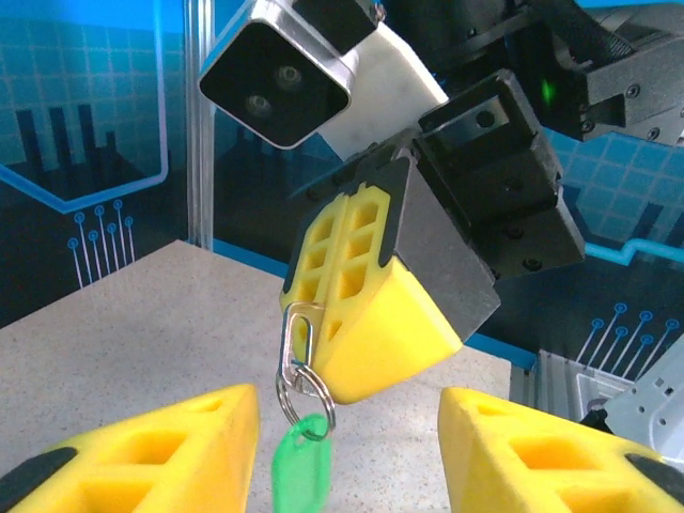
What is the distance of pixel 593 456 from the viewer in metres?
0.062

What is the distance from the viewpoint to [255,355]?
625 millimetres

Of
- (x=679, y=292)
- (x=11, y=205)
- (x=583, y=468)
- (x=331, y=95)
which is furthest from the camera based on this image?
(x=679, y=292)

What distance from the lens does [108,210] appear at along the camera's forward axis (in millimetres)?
706

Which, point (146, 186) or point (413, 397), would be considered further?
point (146, 186)

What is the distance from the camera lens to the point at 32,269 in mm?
614

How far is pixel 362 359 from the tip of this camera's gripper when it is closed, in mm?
16

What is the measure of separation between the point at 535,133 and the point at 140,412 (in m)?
0.540

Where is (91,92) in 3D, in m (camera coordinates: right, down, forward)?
(-0.373, -0.243, 0.613)

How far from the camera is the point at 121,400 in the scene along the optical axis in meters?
0.518

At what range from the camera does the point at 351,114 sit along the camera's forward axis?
0.165m

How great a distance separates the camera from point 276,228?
34.12 inches

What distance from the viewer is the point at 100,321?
0.637m

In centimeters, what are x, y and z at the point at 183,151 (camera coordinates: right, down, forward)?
(-31.4, -20.7, 82.0)

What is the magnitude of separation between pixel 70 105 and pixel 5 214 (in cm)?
17.6

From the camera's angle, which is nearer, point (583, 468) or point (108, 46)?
point (583, 468)

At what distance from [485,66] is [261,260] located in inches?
29.89

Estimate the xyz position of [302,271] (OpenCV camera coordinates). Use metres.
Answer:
(-0.013, 0.005, 0.135)

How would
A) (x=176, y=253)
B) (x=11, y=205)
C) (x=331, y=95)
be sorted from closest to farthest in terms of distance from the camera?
(x=331, y=95) < (x=11, y=205) < (x=176, y=253)

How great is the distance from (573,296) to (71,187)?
0.813 m

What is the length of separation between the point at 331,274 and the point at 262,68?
6.8 centimetres

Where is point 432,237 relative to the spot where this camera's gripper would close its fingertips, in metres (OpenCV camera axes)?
(0.024, -0.039, 0.025)

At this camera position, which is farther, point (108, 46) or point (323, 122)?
point (108, 46)

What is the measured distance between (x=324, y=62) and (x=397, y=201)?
0.167 ft

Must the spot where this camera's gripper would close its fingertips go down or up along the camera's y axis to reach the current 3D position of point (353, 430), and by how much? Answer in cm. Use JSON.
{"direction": "down", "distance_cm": 18.9}

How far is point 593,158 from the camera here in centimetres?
58.7

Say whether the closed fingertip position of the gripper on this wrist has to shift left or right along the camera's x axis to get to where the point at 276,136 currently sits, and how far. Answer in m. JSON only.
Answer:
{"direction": "left", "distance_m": 0.025}
